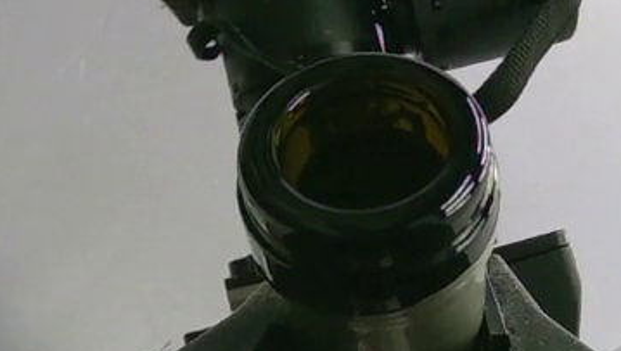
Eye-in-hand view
What's the depth of the spot at x=293, y=31 in this frame in mm? Digits only. Answer: 252
Say how far the spot at x=49, y=172 is from the spot at x=173, y=331. (Unit: mm) Digits only. Answer: 188
Along the viewing direction, how far away is the spot at x=471, y=246 in mm? Digits only. Answer: 89
How far does the camera sit from the spot at x=123, y=312 in mm? Digits only. Answer: 712
Compute the depth of the spot at x=37, y=313 in camera coordinates. (Unit: mm) Digits only. Answer: 705
